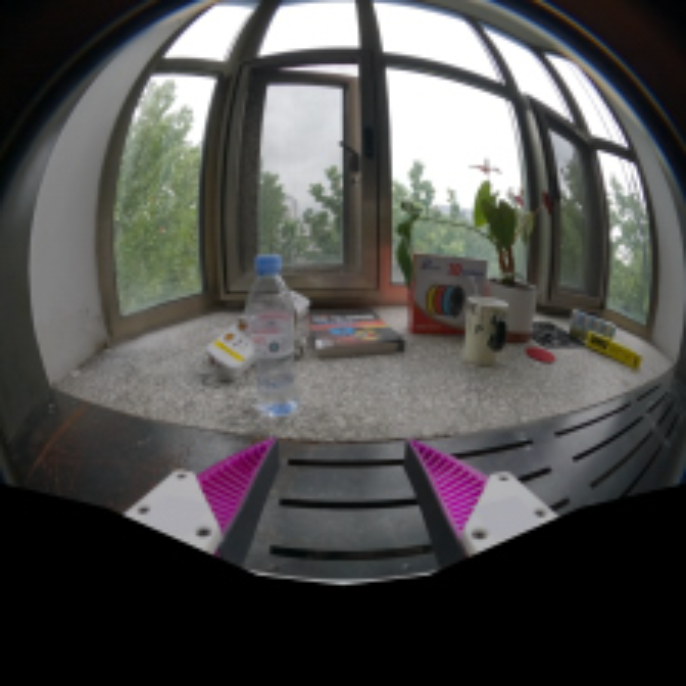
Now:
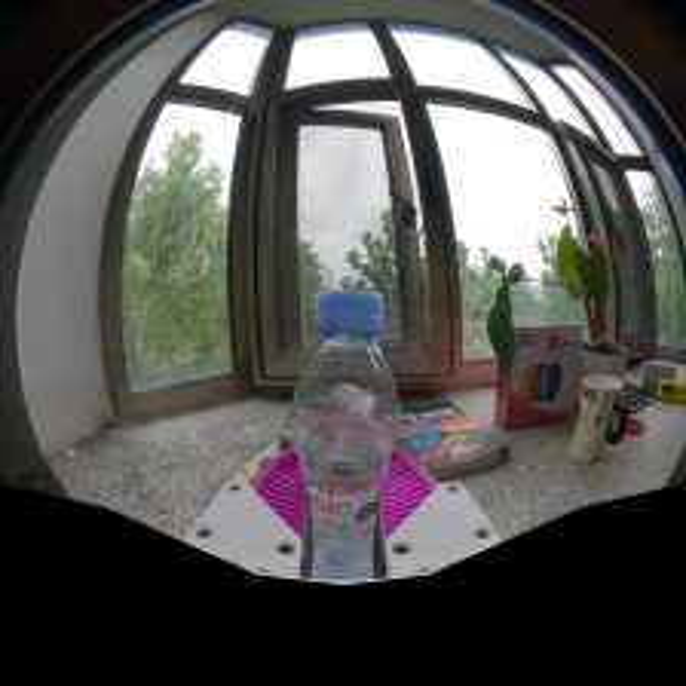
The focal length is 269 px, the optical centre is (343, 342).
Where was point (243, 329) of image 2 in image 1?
[211, 255]
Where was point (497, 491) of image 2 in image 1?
[388, 366]
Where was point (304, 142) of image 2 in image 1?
[271, 99]
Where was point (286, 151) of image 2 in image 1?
[254, 108]
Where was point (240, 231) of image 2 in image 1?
[210, 175]
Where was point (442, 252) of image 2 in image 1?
[375, 196]
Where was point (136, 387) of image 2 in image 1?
[125, 310]
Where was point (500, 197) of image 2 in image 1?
[442, 151]
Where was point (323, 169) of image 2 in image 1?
[284, 124]
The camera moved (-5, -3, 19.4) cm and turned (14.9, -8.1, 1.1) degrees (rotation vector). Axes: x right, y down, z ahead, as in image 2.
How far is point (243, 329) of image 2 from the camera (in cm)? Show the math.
Match in image 1: (211, 255)
Lens distortion: too large to triangulate
Estimated depth ≈ 83.4 cm
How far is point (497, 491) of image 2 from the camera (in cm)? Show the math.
Match in image 1: (388, 366)
Lens distortion: too large to triangulate
Estimated depth ≈ 27.6 cm
